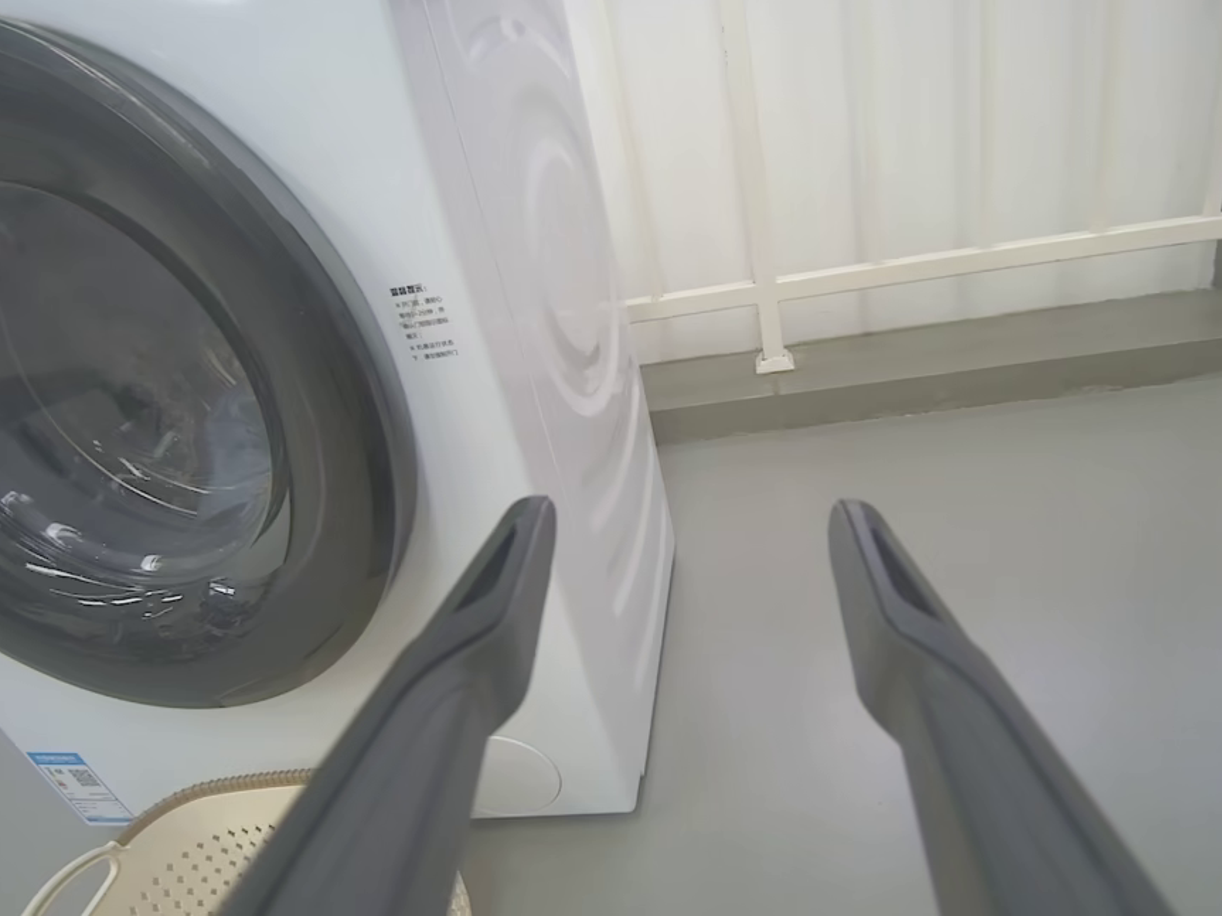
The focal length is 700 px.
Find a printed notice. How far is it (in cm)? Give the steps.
Pixel: (424, 319)
Edges: (415, 284), (434, 360)
Apparent size = sqrt((434 - 415)^2 + (360 - 284)^2) = 78 px
Physical size ≈ 4.5 cm
Depth = focal length * physical size / apparent size = 700 * 4.5 / 78 = 40.4 cm
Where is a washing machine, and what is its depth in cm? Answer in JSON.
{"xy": [305, 245], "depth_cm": 37.8}
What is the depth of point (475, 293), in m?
0.41
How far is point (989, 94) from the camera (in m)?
1.15
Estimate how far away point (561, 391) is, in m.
0.55
